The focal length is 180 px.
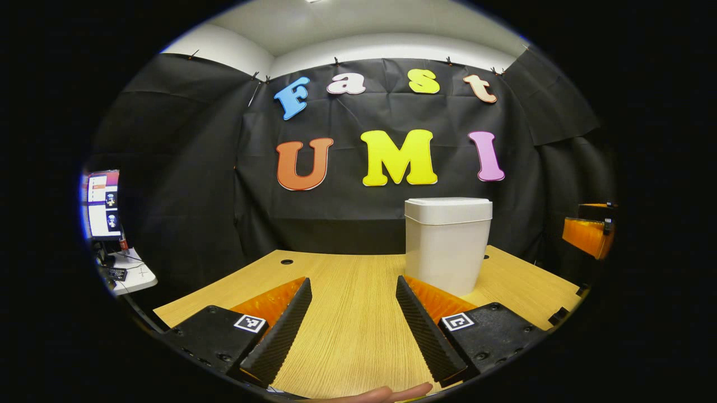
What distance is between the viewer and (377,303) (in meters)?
0.382

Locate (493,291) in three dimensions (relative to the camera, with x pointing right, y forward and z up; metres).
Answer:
(0.374, 0.324, -0.265)

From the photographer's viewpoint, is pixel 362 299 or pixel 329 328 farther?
pixel 362 299

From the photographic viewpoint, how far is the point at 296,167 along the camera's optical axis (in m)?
0.814

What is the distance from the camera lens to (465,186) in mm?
760

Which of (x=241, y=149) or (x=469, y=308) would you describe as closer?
(x=469, y=308)

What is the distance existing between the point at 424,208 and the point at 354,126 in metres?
0.651

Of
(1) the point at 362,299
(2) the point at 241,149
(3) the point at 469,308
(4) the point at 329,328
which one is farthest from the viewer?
(2) the point at 241,149

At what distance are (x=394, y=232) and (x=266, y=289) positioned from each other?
0.558 metres

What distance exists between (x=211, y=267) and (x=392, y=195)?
3.213 ft

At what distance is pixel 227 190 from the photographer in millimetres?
758

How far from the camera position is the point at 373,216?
0.765 metres

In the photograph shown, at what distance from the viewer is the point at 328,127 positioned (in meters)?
0.809

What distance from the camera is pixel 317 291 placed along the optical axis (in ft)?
1.457

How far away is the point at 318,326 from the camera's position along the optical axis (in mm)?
292

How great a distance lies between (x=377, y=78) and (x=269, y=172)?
2.827ft

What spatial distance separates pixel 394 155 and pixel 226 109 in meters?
0.982

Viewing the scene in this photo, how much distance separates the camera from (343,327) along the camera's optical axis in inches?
11.40

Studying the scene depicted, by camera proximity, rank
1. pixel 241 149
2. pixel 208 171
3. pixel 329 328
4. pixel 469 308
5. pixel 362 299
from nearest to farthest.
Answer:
pixel 469 308, pixel 329 328, pixel 362 299, pixel 208 171, pixel 241 149

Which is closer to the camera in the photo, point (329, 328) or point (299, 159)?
point (329, 328)

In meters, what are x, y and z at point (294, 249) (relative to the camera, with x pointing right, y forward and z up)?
(-0.300, 0.815, -0.246)

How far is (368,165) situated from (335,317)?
680mm

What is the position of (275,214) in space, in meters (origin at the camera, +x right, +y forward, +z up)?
(-0.388, 0.808, -0.047)
